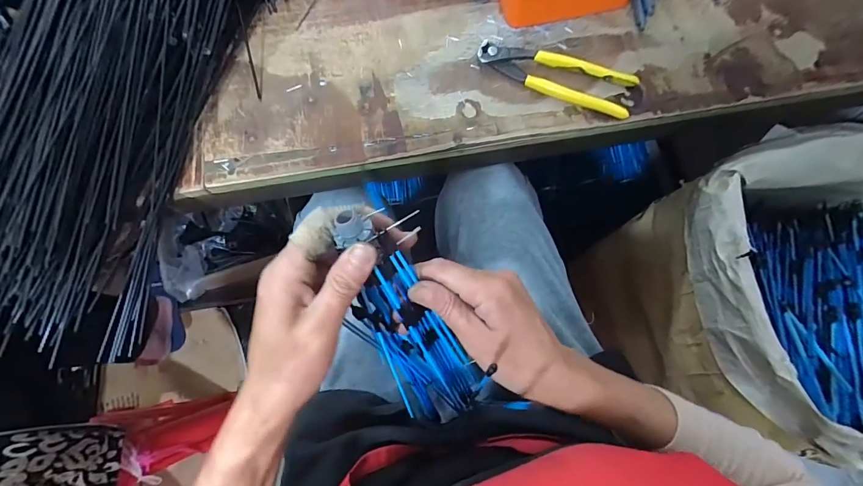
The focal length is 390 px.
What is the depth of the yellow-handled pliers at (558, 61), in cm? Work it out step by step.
Opposite edges: (484, 40), (633, 86)
Physical size across the line of sight ≈ 16.4 cm
Apparent size = √((633 − 484)² + (86 − 40)²) = 156 px
Distance = focal length × physical size ÷ apparent size = 390 × 16.4 ÷ 156 = 41.0 cm
